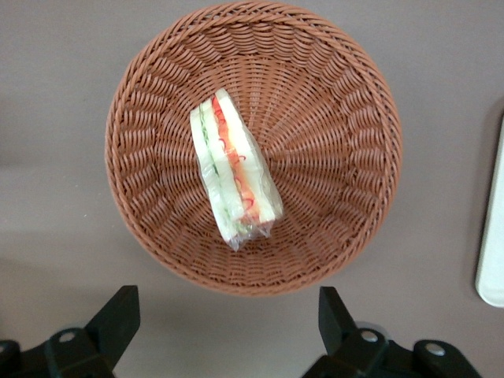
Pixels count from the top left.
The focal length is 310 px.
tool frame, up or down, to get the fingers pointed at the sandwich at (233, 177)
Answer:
Up
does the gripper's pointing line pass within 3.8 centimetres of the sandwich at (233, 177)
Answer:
Nope
